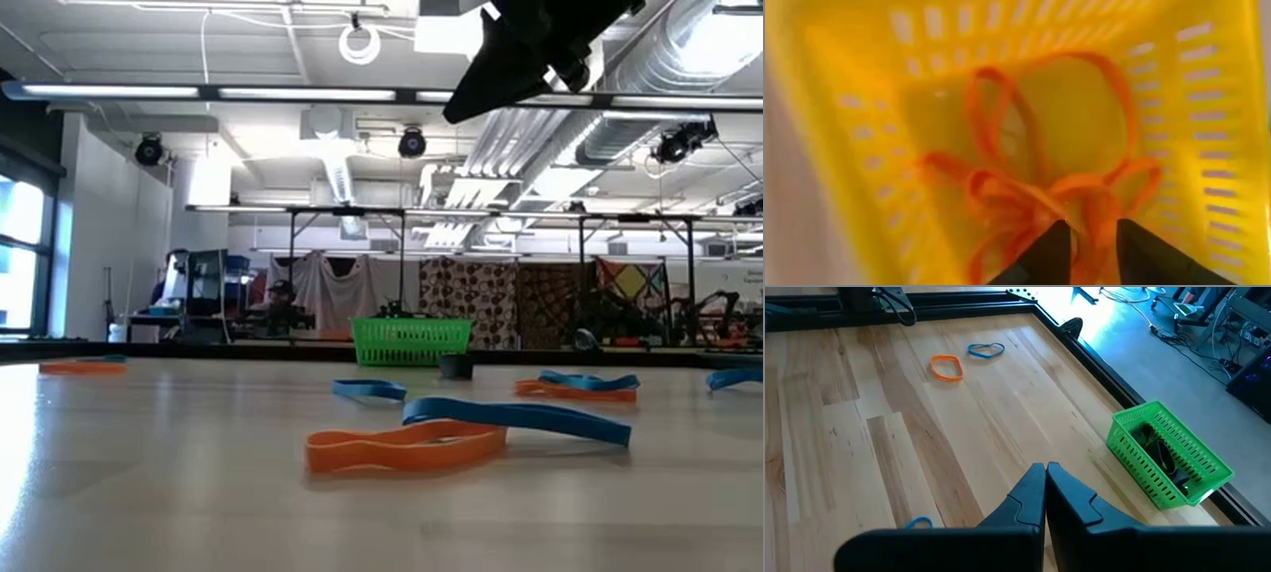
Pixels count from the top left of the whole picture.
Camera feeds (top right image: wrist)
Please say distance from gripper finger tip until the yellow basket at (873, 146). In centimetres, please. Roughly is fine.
7
